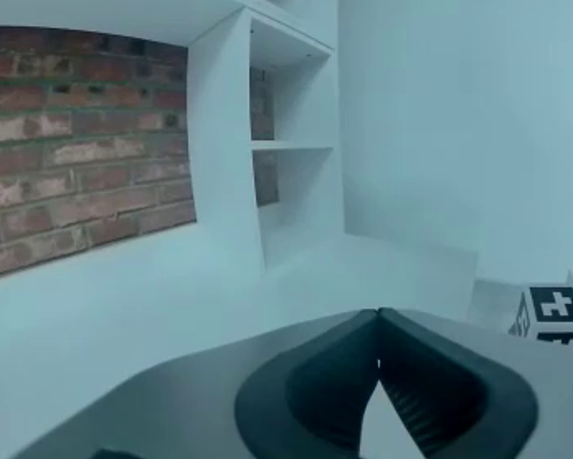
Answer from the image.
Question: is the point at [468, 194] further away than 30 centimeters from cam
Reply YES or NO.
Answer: YES

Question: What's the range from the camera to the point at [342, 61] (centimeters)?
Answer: 82.9 centimeters

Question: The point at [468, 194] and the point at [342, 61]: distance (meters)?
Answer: 0.697 meters

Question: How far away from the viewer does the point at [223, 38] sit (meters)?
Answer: 0.417 meters

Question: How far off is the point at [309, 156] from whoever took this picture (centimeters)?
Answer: 66.7 centimeters

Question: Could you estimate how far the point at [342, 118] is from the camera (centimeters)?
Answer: 90.5 centimeters

